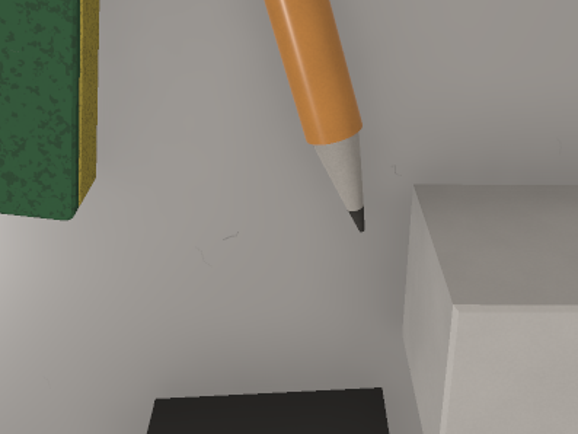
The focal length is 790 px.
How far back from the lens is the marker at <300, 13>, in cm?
Around 22.7 cm
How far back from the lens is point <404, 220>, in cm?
Around 27.7 cm
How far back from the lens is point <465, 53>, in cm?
Around 25.0 cm
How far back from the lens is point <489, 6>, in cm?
Around 24.4 cm
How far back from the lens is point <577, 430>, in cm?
Around 21.8 cm
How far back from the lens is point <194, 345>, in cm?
Around 30.1 cm
